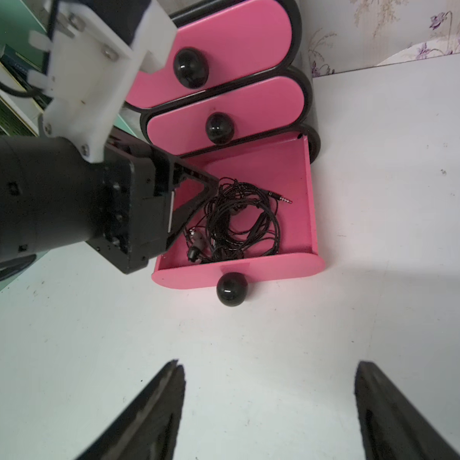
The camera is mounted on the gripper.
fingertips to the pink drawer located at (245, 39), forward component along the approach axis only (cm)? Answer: about 20.3cm
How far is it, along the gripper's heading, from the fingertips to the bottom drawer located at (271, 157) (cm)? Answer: about 28.7cm
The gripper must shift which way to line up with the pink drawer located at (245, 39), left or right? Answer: left
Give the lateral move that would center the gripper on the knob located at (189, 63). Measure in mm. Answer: left 66mm
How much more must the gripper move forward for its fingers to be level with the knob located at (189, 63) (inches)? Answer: about 7.6in
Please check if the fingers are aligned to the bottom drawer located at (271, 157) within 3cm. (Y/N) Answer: Y
